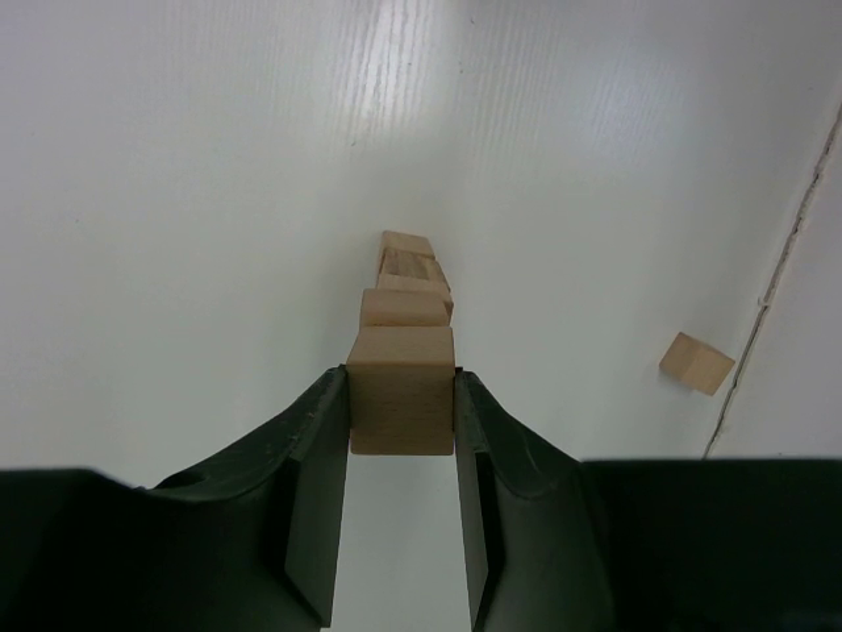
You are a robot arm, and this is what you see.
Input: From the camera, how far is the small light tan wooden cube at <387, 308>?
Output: 184mm
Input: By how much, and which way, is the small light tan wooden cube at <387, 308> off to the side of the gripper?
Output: Left by 7mm
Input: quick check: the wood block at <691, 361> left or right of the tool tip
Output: Right
